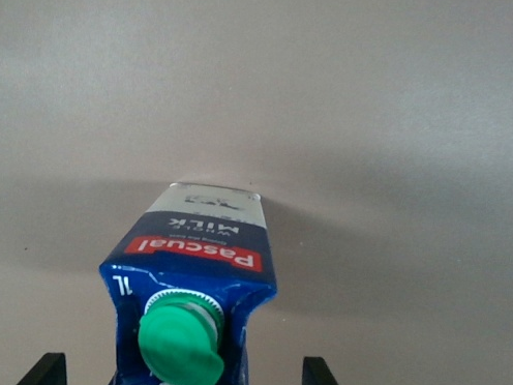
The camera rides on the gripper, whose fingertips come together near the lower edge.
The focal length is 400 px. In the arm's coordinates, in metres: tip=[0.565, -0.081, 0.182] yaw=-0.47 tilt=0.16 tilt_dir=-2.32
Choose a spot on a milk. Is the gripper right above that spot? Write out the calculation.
Milk: pixel (191, 284)
Where the gripper would land: (184, 378)
Offset right in the image ≈ 0.004 m
Offset up in the image ≈ 0.043 m
Image right, in the arm's axes = (cos(yaw), sin(yaw)) = (cos(-0.47), sin(-0.47)) = (0.892, -0.453)
Image up, in the arm's axes = (-sin(yaw), cos(yaw)) = (0.453, 0.892)
Move = offset right * image right + offset up * image up = 0.004 * (0.892, -0.453) + 0.043 * (0.453, 0.892) = (0.023, 0.037) m
Goal = tip + move = (0.565, -0.081) + (0.023, 0.037) = (0.588, -0.044) m
Length of the move = sqrt(0.023^2 + 0.037^2) = 0.044 m
Lined up (within 0.02 m)? 0.044 >= 0.02, so no
